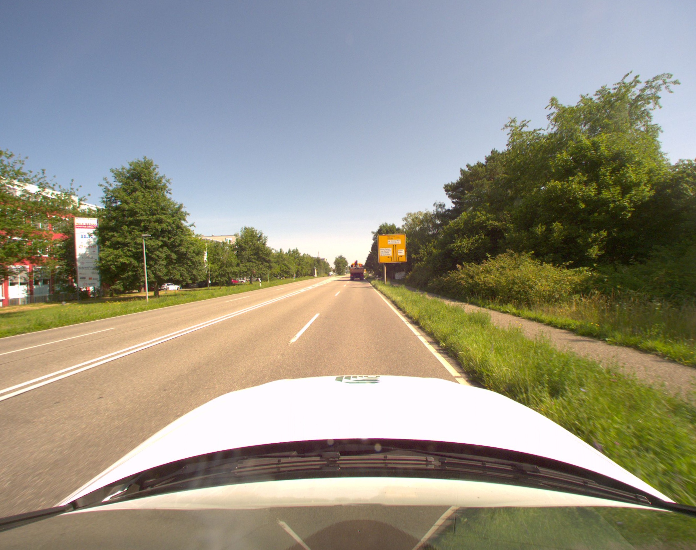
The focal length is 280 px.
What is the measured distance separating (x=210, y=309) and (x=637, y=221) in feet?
69.1

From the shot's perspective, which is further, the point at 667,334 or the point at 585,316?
the point at 585,316

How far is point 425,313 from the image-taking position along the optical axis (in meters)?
7.75

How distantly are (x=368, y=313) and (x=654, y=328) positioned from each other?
23.3ft

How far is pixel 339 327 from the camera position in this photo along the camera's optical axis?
24.7 ft

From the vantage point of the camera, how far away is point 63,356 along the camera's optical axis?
18.7 feet

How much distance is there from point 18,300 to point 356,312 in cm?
4850

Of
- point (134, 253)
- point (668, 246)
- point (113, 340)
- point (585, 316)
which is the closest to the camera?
point (113, 340)

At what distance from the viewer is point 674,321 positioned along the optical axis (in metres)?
6.72

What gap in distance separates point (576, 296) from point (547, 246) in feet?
21.0

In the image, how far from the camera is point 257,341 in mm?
6256

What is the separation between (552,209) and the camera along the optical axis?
51.4 feet

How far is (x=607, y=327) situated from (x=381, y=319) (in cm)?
556

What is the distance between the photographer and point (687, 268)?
8.56m

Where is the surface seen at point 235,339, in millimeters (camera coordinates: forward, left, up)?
(6551, 2638, -1487)

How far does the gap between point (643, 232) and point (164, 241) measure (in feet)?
118

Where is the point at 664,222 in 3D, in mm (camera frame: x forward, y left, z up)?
(12538, -14821, 2414)

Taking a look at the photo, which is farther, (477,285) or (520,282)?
(477,285)

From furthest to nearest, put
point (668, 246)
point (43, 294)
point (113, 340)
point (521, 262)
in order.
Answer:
point (43, 294) → point (521, 262) → point (668, 246) → point (113, 340)

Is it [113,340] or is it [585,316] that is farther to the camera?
[585,316]

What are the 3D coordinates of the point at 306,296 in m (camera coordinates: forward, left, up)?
(17.94, 2.65, -1.38)

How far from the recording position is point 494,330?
6005mm

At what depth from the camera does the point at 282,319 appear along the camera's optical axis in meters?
9.07
